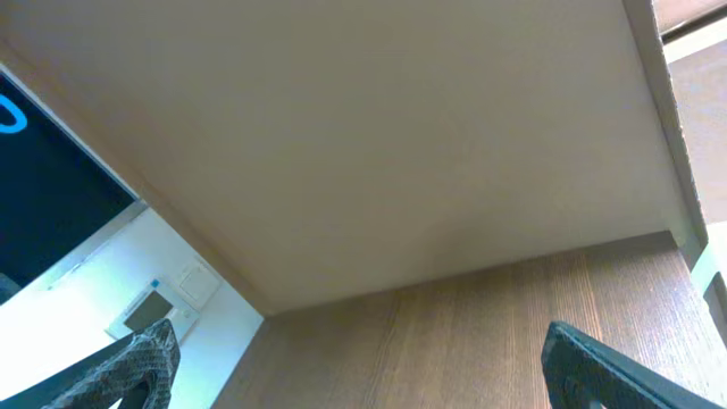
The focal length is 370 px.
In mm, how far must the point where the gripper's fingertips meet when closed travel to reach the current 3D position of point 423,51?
406

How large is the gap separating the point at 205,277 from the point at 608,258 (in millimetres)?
755

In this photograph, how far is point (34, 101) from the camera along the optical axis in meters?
0.736

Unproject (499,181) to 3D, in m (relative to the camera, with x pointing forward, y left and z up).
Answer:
(0.494, -0.186, 0.030)

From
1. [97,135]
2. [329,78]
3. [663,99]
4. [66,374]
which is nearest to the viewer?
[66,374]

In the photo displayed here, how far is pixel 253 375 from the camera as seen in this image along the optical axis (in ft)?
2.421

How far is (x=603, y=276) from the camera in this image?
44.6cm

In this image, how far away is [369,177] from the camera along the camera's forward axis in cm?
56.4

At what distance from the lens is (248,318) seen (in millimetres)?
872

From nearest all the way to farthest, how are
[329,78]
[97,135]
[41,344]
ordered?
[329,78] < [41,344] < [97,135]

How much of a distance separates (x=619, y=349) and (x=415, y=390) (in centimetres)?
24.2

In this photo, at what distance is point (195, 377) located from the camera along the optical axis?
29.15 inches

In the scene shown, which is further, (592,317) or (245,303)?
(245,303)

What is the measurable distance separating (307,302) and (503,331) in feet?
1.528

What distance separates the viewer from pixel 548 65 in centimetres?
39.6

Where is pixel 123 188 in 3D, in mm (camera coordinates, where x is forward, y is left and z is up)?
(805, 521, 34)

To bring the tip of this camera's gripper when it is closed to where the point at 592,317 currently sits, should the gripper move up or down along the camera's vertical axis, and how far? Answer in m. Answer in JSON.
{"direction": "down", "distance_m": 0.095}

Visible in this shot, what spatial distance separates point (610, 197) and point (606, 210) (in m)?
0.021

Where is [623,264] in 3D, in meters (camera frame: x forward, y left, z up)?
(0.444, -0.319, -0.074)

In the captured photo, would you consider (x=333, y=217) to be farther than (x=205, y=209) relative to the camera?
No

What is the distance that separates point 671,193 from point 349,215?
0.432 m

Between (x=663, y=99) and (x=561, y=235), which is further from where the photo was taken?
(x=561, y=235)

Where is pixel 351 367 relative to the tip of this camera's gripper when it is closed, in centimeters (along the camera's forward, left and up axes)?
(49.4, 1.4, -22.8)

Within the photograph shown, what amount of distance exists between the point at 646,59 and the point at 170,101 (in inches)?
25.80

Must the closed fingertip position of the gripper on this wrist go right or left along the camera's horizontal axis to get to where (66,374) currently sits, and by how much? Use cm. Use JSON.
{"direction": "left", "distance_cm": 5.3}

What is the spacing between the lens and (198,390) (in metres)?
0.738

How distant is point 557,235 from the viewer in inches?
20.00
